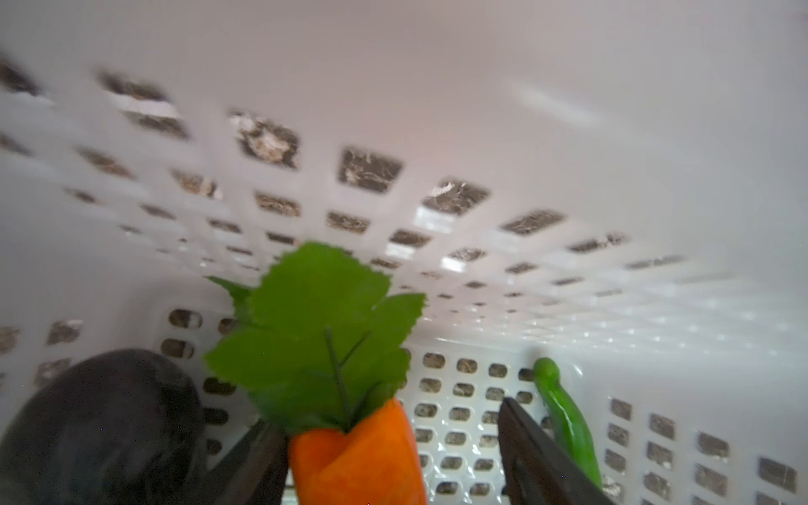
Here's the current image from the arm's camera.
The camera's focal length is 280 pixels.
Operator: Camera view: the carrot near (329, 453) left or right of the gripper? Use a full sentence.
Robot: To center on the carrot near (329, 453), the arm must translate left.
